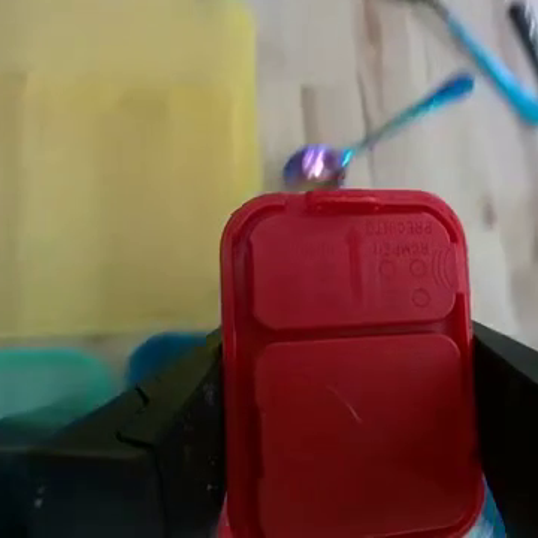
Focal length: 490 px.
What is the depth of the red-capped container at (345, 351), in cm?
9.1
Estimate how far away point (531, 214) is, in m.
0.353
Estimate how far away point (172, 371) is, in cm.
8.2
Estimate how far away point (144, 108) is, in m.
0.321
